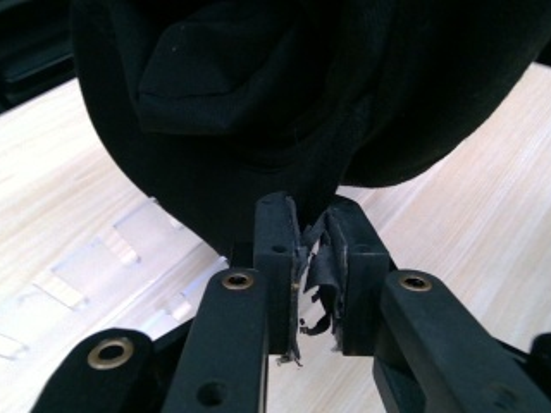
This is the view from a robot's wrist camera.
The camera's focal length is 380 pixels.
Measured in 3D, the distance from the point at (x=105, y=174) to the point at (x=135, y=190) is 4.0 cm.
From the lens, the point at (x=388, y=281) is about 7.5 cm away.
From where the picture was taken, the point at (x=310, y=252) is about 9.7 cm away.
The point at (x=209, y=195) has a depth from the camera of 19.8 cm.
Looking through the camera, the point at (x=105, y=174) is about 34.8 cm away.
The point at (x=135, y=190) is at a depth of 33.2 cm.
